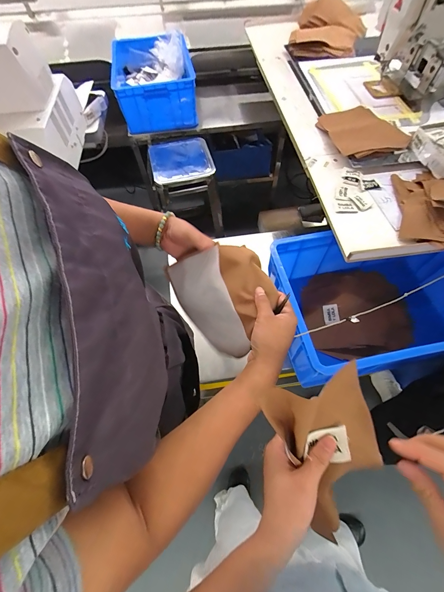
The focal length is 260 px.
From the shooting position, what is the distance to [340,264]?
82.6cm

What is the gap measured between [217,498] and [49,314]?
114.2cm

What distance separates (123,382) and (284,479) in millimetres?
200

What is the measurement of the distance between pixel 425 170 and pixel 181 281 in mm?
773

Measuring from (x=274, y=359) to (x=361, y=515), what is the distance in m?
1.19

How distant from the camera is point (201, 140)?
1.29 m

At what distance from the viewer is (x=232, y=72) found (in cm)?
155.6

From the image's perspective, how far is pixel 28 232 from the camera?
0.18 meters

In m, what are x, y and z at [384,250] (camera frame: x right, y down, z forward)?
(0.371, -0.104, 0.597)

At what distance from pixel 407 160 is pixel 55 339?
977 millimetres

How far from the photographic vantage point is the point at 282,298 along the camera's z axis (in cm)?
39.4

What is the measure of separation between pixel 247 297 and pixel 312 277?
21.44 inches

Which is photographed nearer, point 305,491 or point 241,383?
point 305,491

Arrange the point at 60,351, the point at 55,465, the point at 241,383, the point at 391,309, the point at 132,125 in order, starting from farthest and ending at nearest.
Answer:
the point at 132,125 → the point at 391,309 → the point at 241,383 → the point at 60,351 → the point at 55,465

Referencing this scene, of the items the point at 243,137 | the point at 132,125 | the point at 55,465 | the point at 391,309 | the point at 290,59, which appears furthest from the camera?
the point at 243,137

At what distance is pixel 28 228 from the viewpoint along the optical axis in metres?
0.18

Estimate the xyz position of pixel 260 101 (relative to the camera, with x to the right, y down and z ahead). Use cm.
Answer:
(19.5, -97.9, 131.1)

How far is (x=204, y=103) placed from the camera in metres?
1.49

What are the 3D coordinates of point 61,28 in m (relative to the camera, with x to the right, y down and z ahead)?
(-0.946, -1.578, 1.541)

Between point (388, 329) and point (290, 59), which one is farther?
point (290, 59)

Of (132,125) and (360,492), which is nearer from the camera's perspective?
(360,492)

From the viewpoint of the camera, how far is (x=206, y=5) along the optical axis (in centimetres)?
159.7

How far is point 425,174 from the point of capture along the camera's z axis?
72.4cm
